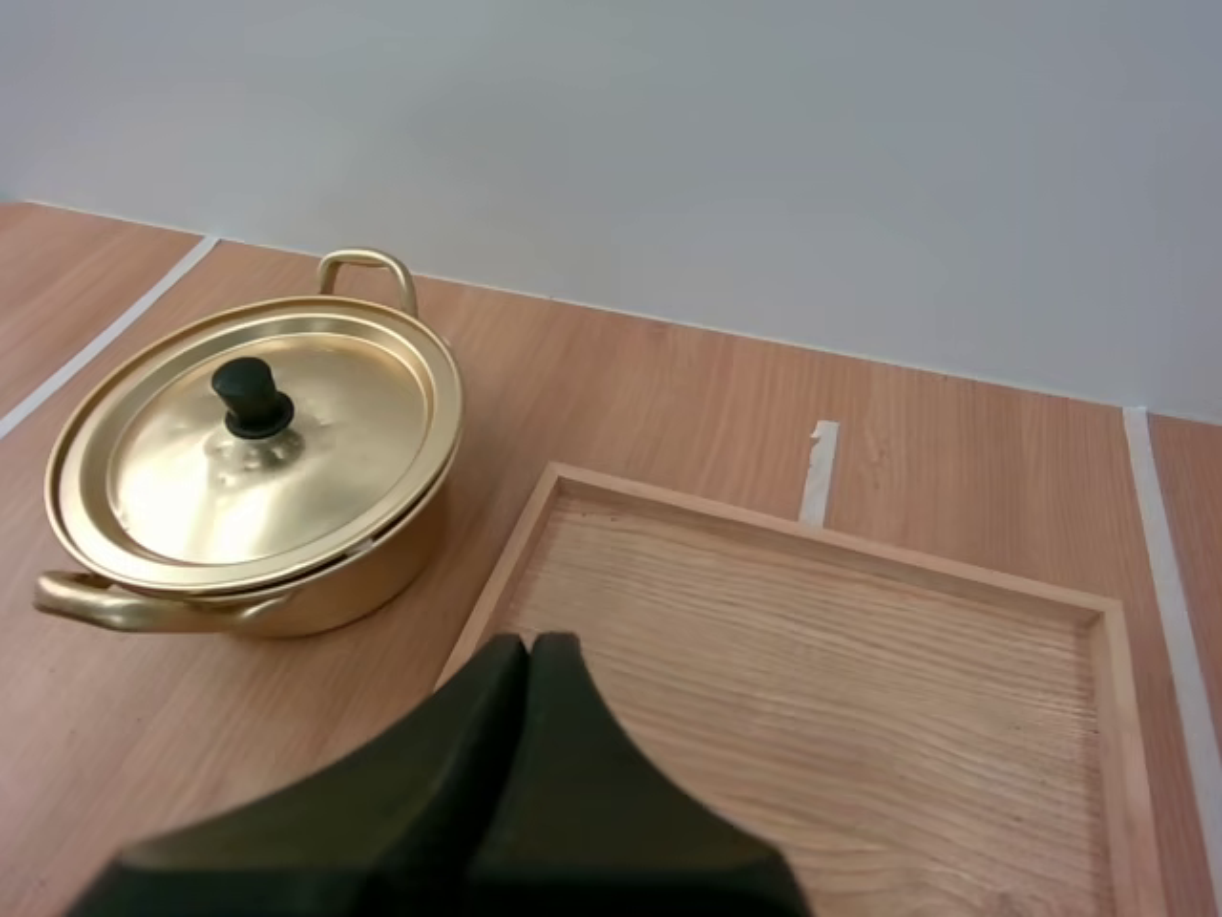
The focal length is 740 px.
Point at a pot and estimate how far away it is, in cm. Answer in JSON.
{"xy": [249, 482], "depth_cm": 29.4}
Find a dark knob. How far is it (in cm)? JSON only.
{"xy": [260, 409], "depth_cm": 30.0}
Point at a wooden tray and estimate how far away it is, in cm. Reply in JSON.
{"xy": [909, 717], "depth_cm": 29.6}
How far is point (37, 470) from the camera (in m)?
0.40
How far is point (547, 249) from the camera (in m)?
0.46
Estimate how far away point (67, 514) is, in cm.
28.9
